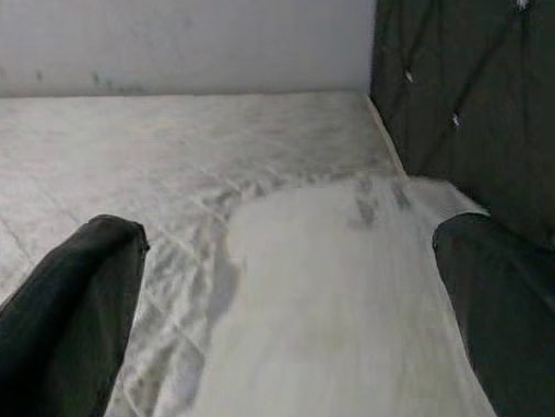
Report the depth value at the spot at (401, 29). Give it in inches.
35.7 inches

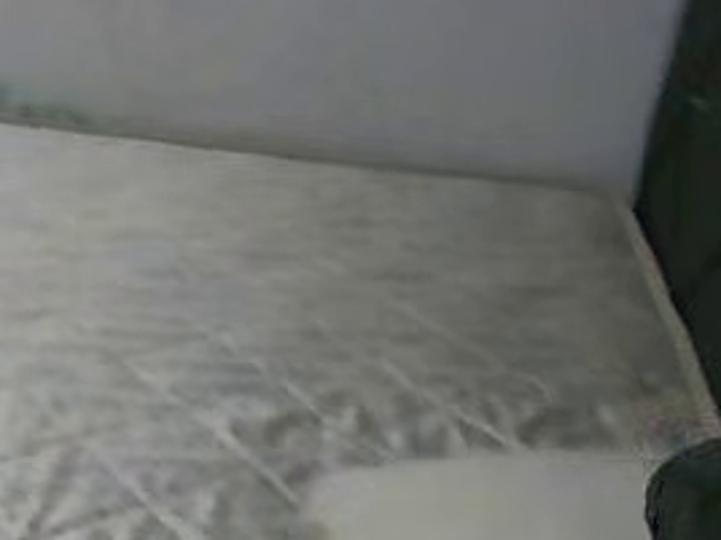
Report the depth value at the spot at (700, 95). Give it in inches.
45.2 inches

